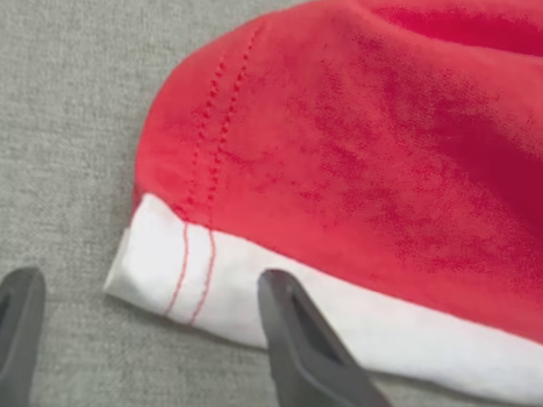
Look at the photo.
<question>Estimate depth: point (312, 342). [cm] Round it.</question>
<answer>9 cm, roughly.</answer>
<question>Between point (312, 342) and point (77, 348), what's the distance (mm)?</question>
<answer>Straight line: 46 mm.</answer>
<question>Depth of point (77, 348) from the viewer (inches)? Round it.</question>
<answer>About 4 in.</answer>
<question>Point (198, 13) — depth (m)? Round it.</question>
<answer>Looks like 0.18 m.</answer>
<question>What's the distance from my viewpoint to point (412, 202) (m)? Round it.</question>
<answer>0.14 m or so.</answer>
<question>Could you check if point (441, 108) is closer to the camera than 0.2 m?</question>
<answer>yes</answer>
